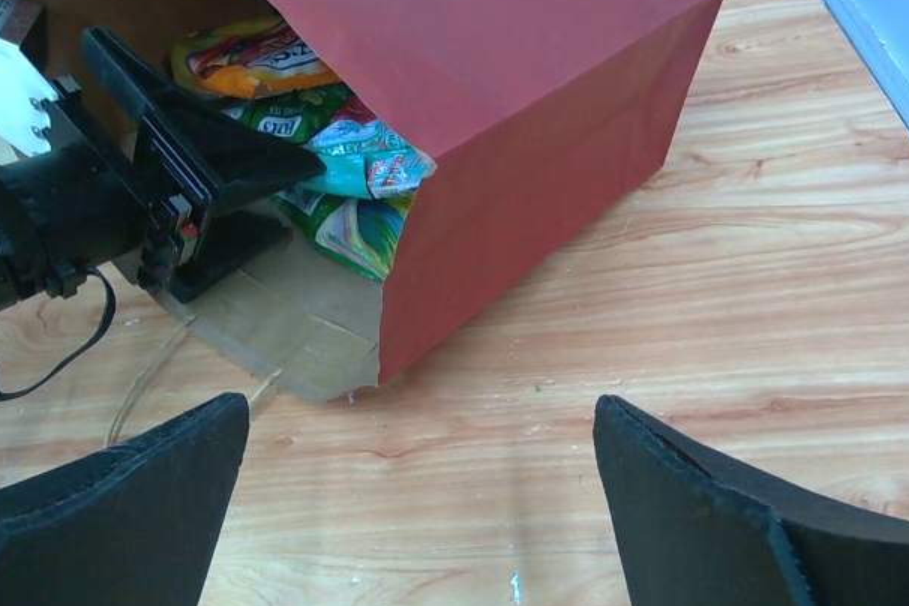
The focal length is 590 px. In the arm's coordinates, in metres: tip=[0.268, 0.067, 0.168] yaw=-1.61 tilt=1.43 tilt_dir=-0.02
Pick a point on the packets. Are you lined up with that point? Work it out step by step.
Packets: at (357, 165)
Where the gripper would land if it went straight down: (463, 547)
Error right in the picture ≈ -0.048 m
Error up in the picture ≈ 0.186 m
Picture right, in the arm's axes = (cos(yaw), sin(yaw)) = (cos(-1.61), sin(-1.61)) = (-0.039, -0.999)
Picture up, in the arm's axes = (-sin(yaw), cos(yaw)) = (0.999, -0.039)
Move = error right * picture right + error up * picture up = -0.048 * (-0.039, -0.999) + 0.186 * (0.999, -0.039) = (0.188, 0.041) m
New position = tip + move = (0.268, 0.067) + (0.188, 0.041) = (0.456, 0.108) m
Distance to move = sqrt(0.188^2 + 0.041^2) = 0.192 m
Lined up (within 0.02 m)? 0.192 >= 0.02, so no
